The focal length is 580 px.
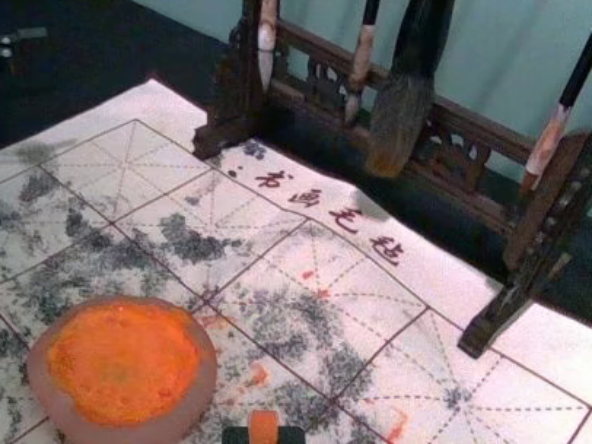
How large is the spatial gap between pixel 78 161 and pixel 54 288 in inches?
5.37

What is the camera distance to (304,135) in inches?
19.47

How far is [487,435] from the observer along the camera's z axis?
0.299 m

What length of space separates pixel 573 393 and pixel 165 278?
24.5cm

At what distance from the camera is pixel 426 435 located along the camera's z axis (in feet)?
0.960

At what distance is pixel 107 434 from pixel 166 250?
0.144 meters

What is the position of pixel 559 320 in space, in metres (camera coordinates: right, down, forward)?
(0.158, 0.060, 0.360)

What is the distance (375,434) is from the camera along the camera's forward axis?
291 mm

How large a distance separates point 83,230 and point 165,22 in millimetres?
349

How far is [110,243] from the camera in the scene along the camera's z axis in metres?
0.382

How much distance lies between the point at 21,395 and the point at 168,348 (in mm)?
84

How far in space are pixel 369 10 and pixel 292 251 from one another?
0.152 metres

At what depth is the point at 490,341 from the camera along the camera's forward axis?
341mm

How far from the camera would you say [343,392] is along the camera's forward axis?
0.309 meters

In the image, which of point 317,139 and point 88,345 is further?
point 317,139

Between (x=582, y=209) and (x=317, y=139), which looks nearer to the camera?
(x=582, y=209)

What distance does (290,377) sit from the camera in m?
0.316

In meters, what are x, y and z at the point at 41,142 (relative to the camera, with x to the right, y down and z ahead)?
(-0.212, -0.067, 0.463)

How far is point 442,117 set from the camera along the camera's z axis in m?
0.345

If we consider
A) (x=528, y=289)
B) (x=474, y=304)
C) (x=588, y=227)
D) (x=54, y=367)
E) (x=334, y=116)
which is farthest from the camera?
(x=588, y=227)

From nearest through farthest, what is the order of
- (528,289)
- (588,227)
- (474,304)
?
1. (528,289)
2. (474,304)
3. (588,227)

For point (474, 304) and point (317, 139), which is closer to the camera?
point (474, 304)

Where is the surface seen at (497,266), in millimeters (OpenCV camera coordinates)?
(133, 30, 394)
